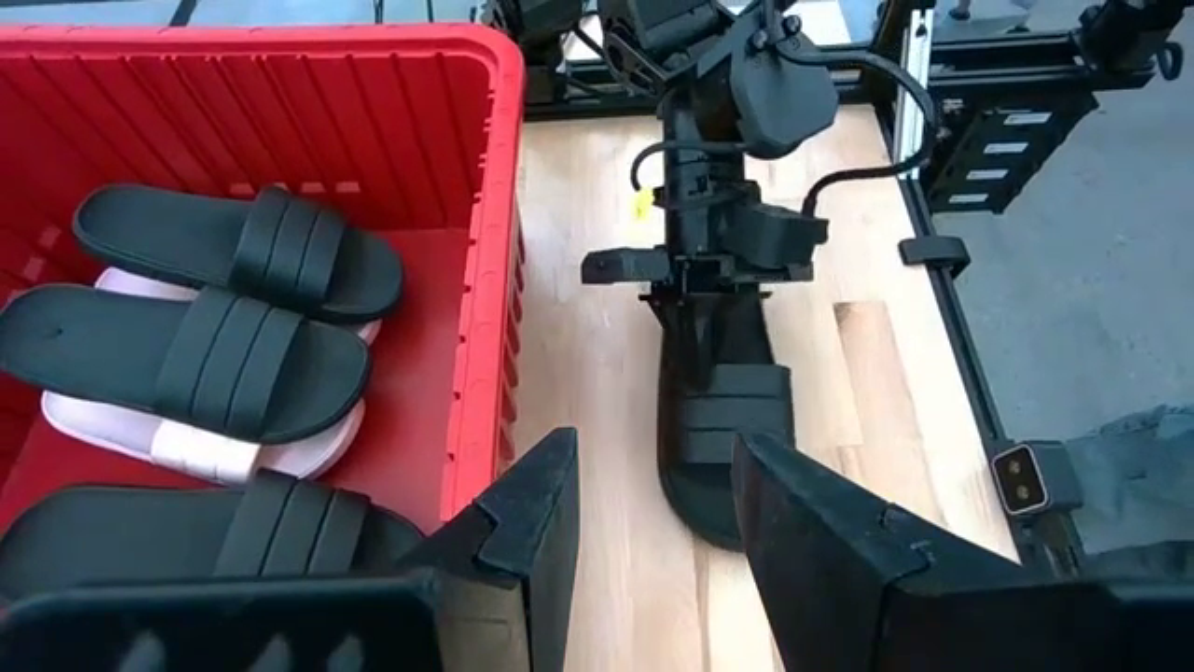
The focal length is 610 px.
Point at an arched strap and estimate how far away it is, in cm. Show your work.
Position in the image: (226, 355)
Opposite edges: (201, 426), (247, 299)
Apparent span = √((247 − 201)² + (426 − 299)²) = 135 px
Physical span ≈ 9.1 cm
Depth = focal length × physical span / apparent span = 610 × 9.1 / 135 = 41.1 cm
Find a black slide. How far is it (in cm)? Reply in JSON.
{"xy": [271, 245], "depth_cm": 44.4}
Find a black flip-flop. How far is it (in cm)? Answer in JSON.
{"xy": [284, 529], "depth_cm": 36.9}
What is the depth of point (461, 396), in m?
0.30
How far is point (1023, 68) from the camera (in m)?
0.66
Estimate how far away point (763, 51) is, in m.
0.33
